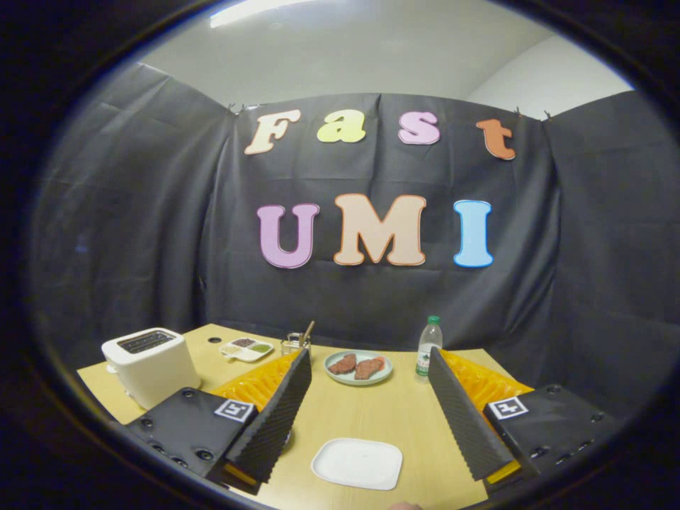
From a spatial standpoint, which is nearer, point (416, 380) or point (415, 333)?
point (416, 380)

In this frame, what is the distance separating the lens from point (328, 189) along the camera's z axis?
1.009 meters

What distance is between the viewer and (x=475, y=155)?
866mm

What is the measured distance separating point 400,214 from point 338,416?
850mm

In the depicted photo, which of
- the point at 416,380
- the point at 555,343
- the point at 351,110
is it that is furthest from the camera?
the point at 351,110

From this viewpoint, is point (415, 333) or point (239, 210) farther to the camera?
point (239, 210)

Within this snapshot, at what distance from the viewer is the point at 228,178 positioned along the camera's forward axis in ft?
3.763

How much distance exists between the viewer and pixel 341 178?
99.8cm

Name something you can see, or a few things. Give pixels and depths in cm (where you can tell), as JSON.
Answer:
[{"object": "small glass holder", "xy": [296, 343]}, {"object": "plastic bottle", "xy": [429, 345]}, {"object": "bare white plate", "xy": [358, 462]}, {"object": "small divided dish", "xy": [246, 347], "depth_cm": 70.9}, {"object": "white toaster", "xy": [150, 367]}, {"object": "pale green plate", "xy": [358, 369], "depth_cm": 60.4}]

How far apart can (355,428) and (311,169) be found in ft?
3.687

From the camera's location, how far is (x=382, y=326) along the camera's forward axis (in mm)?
929

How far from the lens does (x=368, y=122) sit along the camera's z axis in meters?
0.990

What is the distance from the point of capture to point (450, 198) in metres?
0.887

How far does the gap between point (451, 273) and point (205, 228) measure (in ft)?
4.083

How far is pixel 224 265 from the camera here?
3.633 ft

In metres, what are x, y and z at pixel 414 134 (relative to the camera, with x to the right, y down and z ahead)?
(0.329, -0.672, 0.940)

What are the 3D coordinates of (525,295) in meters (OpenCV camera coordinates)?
(0.796, 0.195, 0.756)

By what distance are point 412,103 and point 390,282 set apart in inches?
42.41
